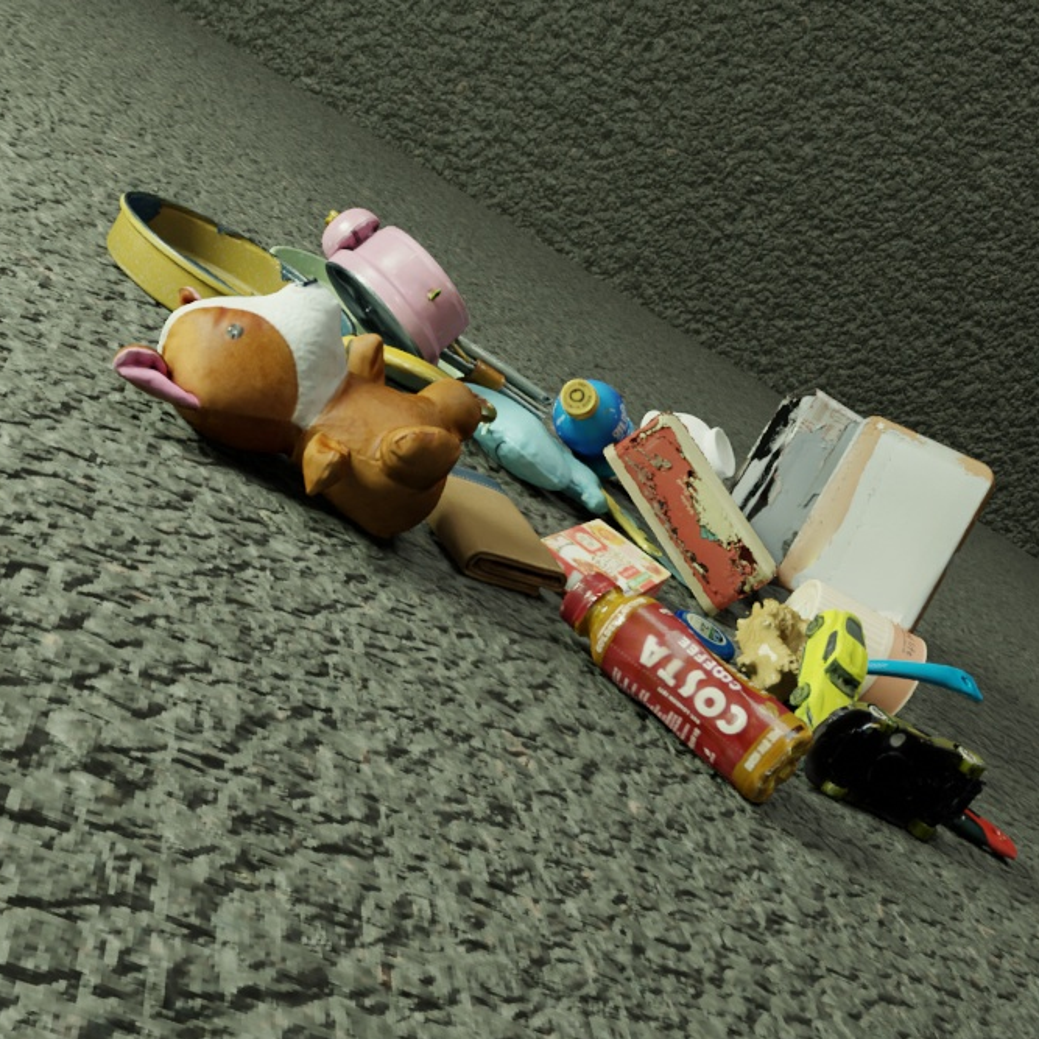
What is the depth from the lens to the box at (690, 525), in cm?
120.4
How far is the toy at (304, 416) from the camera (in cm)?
84.6
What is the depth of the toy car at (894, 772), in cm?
98.5
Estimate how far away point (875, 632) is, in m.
1.149
